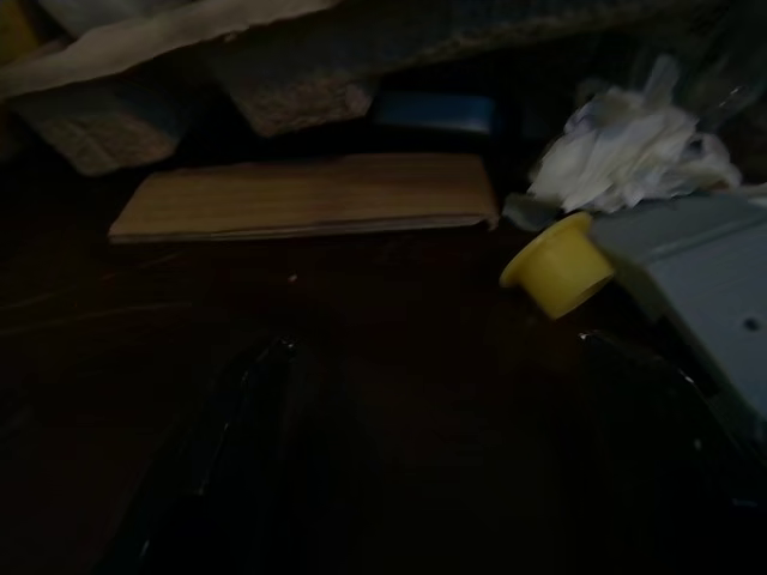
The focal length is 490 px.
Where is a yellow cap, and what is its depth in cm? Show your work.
Position in the image: (560, 268)
Opposite edges: (535, 238), (586, 300)
Apparent span = √((586 - 535)² + (300 - 238)²) = 80 px
True span ≈ 2.4 cm
Distance from the camera = focal length × true span / apparent span = 490 × 2.4 / 80 = 14.7 cm
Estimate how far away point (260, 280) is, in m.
0.16
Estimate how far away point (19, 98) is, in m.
0.20
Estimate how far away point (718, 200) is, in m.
0.16
